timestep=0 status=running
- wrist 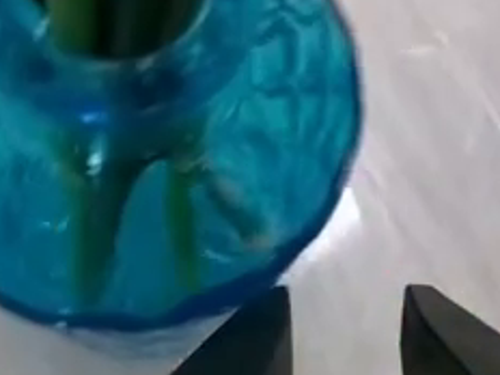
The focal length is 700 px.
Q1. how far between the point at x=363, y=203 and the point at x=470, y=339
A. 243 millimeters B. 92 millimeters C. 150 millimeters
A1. B.

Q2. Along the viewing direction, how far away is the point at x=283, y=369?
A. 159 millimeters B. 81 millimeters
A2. B.

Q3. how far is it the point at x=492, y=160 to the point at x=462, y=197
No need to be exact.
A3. 14 millimeters

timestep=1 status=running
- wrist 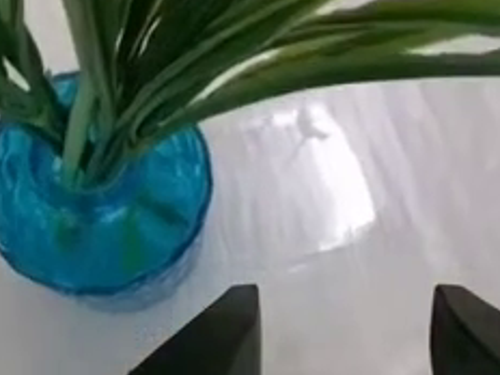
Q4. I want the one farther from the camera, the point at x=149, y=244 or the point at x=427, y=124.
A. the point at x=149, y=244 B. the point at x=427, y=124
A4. B.

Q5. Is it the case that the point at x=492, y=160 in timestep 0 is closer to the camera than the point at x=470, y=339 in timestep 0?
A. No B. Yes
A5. A.

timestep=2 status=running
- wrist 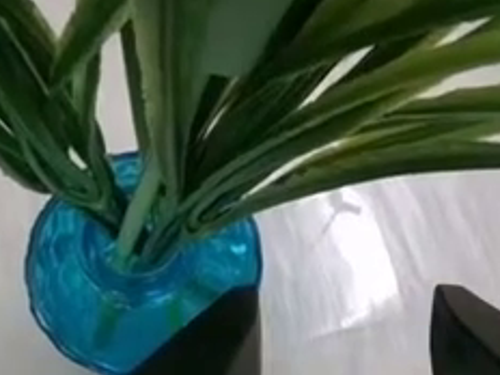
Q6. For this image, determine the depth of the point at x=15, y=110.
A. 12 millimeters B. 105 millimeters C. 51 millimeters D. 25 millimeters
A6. B.

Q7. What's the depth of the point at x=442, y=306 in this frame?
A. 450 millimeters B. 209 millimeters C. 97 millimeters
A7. C.

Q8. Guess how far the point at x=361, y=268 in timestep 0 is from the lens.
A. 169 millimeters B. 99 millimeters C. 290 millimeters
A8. A.

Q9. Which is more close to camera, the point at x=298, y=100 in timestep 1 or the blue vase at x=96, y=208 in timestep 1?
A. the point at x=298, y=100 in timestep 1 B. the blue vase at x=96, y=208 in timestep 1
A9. B.

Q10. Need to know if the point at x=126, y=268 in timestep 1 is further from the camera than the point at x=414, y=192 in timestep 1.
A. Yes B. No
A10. B.

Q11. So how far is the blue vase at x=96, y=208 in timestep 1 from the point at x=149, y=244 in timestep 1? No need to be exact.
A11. 16 millimeters

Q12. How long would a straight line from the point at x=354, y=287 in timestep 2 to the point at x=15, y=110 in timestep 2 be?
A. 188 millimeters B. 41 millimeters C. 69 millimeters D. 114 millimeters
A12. A.

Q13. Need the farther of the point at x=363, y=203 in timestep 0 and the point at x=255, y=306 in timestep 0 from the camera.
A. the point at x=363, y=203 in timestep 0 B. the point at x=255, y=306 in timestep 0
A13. A.

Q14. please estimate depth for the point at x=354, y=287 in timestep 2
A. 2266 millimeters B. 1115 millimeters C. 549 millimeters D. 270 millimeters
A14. D.

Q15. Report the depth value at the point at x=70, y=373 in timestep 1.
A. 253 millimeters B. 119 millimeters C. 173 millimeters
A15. A.

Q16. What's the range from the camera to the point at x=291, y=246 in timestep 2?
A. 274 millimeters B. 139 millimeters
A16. A.

